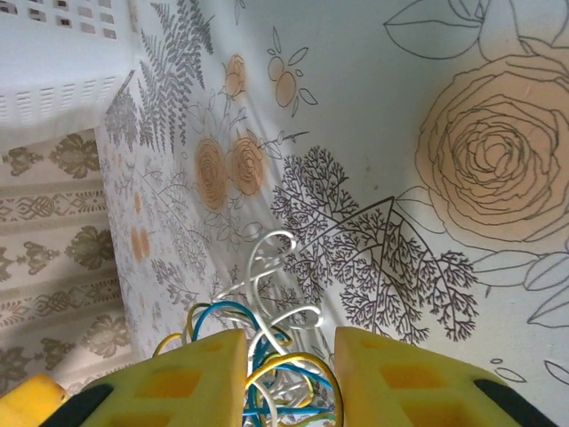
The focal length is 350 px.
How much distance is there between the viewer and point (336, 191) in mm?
114

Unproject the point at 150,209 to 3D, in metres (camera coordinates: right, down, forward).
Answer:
(-0.117, -0.003, 0.297)

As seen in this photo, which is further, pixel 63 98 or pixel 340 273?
pixel 63 98

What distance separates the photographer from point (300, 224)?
13.2cm

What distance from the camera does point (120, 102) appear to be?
32.9 cm

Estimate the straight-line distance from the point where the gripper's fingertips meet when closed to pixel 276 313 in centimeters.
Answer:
6.3

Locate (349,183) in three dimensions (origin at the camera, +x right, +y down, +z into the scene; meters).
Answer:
(0.020, -0.009, 0.109)

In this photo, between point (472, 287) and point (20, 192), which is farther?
point (20, 192)

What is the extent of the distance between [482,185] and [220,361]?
69 mm

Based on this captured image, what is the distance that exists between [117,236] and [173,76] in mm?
298

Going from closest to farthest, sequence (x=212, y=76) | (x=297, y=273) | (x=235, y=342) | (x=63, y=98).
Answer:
(x=235, y=342) < (x=297, y=273) < (x=212, y=76) < (x=63, y=98)

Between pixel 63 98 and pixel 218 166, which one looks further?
pixel 63 98

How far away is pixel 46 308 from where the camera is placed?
0.496 m

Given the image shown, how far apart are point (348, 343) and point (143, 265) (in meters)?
0.313

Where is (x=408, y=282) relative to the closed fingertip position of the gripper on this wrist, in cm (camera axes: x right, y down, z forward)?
(3.3, -1.6, 0.3)

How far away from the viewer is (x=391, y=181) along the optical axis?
9.6 centimetres

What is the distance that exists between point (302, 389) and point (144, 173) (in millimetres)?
231

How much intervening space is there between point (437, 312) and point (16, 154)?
0.583 m

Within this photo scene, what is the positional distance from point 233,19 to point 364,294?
12.6 cm

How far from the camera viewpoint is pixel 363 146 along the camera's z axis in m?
0.102

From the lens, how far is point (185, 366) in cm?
7.2

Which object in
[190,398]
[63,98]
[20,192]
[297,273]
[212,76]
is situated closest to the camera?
[190,398]

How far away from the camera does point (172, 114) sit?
22.4cm

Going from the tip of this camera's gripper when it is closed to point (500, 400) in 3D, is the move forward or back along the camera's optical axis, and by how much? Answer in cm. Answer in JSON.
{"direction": "back", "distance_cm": 3.6}

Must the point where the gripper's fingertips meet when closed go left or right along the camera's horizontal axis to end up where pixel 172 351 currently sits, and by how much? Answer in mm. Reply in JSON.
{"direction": "left", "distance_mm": 27}

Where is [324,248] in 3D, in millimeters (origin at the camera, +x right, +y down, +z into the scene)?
(13, 13, 123)

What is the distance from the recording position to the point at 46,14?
0.206 meters
